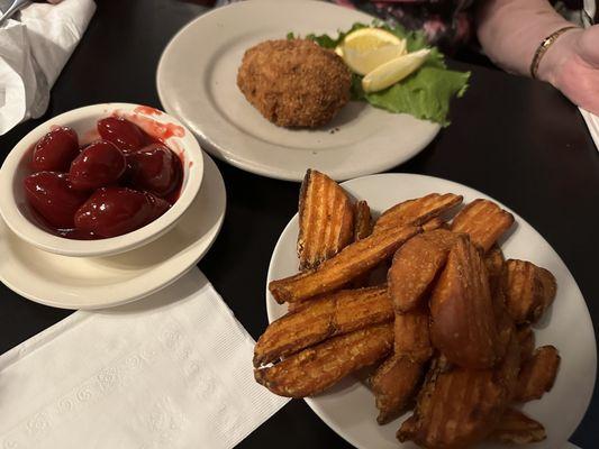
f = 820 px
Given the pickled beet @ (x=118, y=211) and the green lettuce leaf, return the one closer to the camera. The pickled beet.
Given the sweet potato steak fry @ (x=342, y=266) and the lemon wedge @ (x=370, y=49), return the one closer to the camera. The sweet potato steak fry.
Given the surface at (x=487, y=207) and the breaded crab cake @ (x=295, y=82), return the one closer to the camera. The surface at (x=487, y=207).
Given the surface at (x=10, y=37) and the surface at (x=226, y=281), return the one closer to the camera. The surface at (x=226, y=281).
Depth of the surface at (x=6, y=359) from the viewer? About 43.4 centimeters.
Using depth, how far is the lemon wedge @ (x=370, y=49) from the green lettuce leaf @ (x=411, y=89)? About 4.7 centimeters.
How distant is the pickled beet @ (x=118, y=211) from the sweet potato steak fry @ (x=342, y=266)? About 12.4 centimeters.
